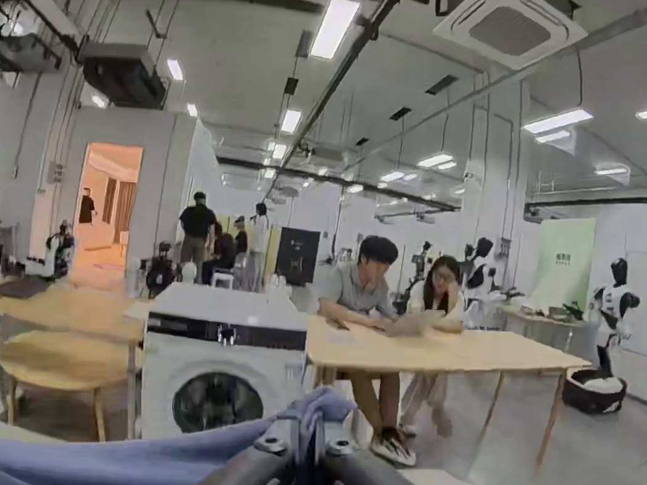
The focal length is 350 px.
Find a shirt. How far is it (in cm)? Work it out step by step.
Location: (336, 282)
Opposite edges: (316, 273), (389, 298)
Apparent size = sqrt((389 - 316)**2 + (298 - 273)**2) = 77 px
Physical size ~ 48.7 cm
Distance from the camera = focal length * physical size / apparent size = 350 * 48.7 / 77 = 221.4 cm
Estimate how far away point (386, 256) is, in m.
2.069
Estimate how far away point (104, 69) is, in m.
4.044
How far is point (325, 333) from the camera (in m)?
1.629
